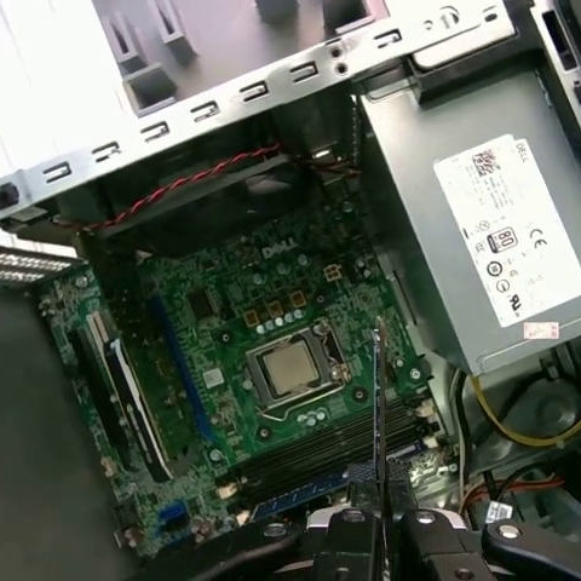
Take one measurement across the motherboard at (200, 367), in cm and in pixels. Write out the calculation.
Real size ≈ 24.4 cm
Opposite edges: (82, 408), (396, 302)
Size in pixels = √((396 - 82)² + (408 - 302)²) = 331 px
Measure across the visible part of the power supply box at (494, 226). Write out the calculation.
Real size ≈ 11.8 cm
Opposite edges: (445, 99), (541, 349)
Size in pixels = √((541 - 445)² + (349 - 99)²) = 268 px
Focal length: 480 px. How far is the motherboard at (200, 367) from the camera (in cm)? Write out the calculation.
Depth = focal length · real size / size in pixels = 480 · 24.4 / 331 = 35.4 cm
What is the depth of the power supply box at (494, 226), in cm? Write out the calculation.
Depth = focal length · real size / size in pixels = 480 · 11.8 / 268 = 21.1 cm
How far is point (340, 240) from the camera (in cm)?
35.2
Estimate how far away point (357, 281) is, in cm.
35.1
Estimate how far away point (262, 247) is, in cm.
35.2
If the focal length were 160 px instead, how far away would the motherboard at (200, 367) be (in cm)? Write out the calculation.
Depth = focal length · real size / size in pixels = 160 · 24.4 / 331 = 11.8 cm
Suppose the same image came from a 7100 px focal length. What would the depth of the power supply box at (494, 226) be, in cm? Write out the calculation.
Depth = focal length · real size / size in pixels = 7100 · 11.8 / 268 = 312.6 cm
